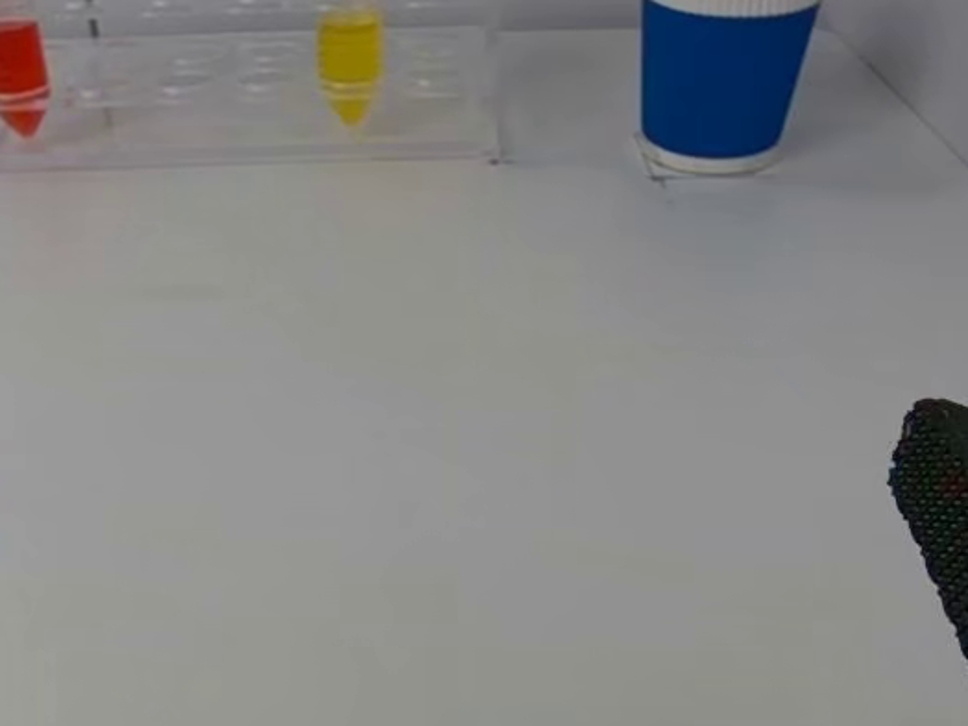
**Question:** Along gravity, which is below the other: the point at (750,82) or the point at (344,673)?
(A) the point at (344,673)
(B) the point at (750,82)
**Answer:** (A)

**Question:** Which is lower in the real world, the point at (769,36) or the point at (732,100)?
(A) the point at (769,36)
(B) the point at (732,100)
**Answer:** (B)

